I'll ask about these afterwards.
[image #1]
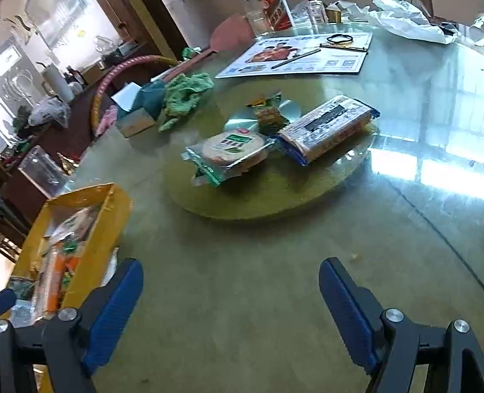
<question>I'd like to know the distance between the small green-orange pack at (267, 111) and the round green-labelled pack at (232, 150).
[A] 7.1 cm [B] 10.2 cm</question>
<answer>[A] 7.1 cm</answer>
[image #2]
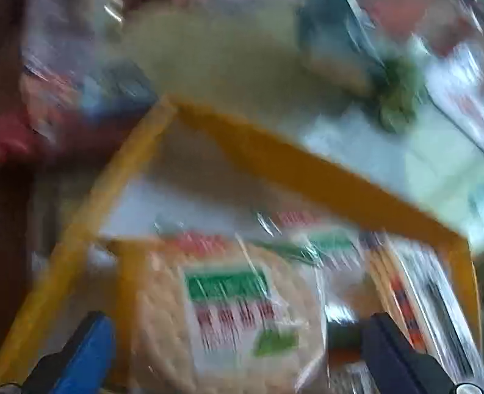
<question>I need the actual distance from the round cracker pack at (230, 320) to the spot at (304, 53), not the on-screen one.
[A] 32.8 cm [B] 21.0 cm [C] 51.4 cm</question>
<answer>[A] 32.8 cm</answer>
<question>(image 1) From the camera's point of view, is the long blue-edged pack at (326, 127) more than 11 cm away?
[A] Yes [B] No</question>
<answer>[A] Yes</answer>
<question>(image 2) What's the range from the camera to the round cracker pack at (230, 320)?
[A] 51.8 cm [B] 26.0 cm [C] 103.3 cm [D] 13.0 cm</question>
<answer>[D] 13.0 cm</answer>
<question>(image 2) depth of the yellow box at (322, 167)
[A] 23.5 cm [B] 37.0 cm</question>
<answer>[A] 23.5 cm</answer>
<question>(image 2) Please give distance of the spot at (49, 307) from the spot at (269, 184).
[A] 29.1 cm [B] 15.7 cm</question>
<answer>[B] 15.7 cm</answer>
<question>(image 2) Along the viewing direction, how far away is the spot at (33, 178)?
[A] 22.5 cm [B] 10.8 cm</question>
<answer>[A] 22.5 cm</answer>
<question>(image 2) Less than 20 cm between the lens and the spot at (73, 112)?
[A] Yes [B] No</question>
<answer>[B] No</answer>
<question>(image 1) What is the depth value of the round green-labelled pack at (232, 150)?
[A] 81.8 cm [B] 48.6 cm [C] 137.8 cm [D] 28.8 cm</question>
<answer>[D] 28.8 cm</answer>
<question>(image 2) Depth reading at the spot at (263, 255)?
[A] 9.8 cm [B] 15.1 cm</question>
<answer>[B] 15.1 cm</answer>
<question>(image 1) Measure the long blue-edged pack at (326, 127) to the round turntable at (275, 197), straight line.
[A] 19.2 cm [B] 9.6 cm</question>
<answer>[B] 9.6 cm</answer>
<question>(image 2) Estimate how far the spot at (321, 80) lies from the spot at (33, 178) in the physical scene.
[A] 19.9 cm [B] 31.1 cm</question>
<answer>[B] 31.1 cm</answer>
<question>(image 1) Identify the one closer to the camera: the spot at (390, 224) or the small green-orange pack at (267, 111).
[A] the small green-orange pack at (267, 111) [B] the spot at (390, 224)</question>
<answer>[B] the spot at (390, 224)</answer>
